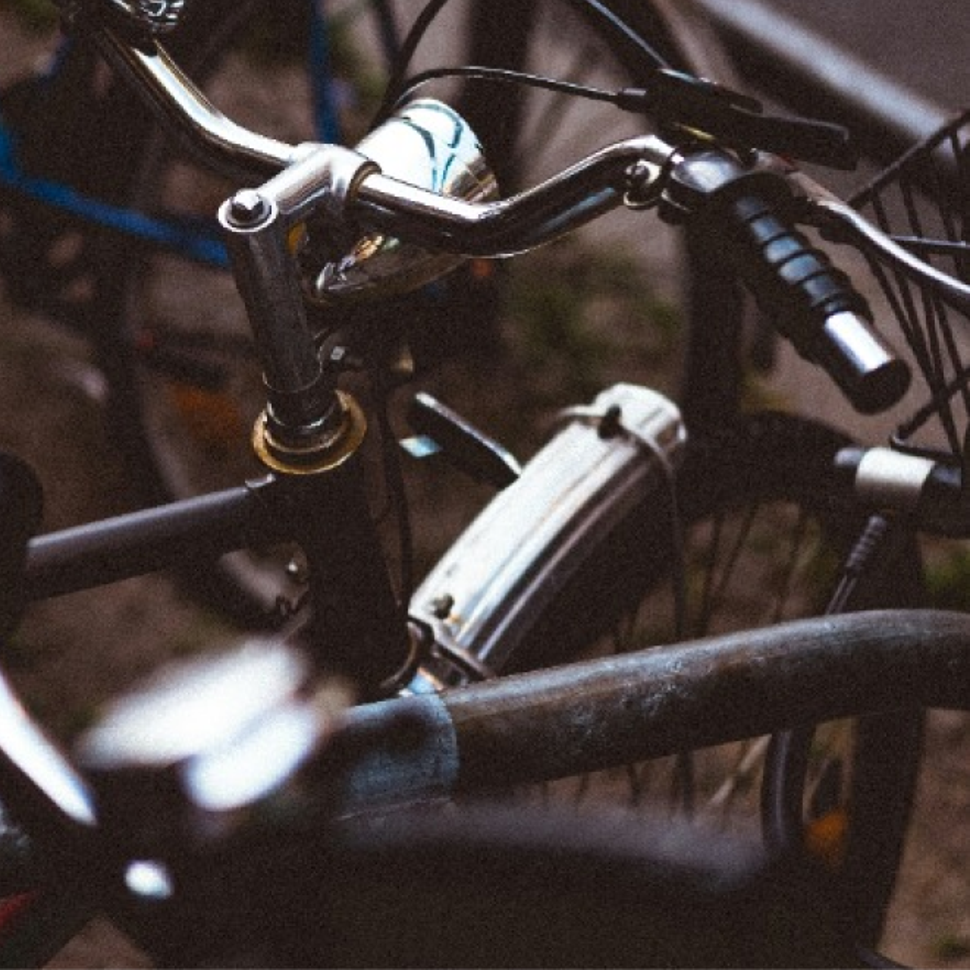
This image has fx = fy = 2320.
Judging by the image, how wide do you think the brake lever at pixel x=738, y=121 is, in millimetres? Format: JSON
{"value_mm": 23}
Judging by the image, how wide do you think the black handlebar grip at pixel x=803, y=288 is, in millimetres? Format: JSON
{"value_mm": 33}
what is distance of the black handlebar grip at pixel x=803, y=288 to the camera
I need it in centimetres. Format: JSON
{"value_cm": 94.9}
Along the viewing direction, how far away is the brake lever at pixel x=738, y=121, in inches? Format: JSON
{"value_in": 39.5}
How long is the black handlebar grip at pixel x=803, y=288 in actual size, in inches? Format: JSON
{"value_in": 4.4}
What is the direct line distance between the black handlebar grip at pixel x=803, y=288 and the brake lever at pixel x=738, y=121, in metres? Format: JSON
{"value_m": 0.094}
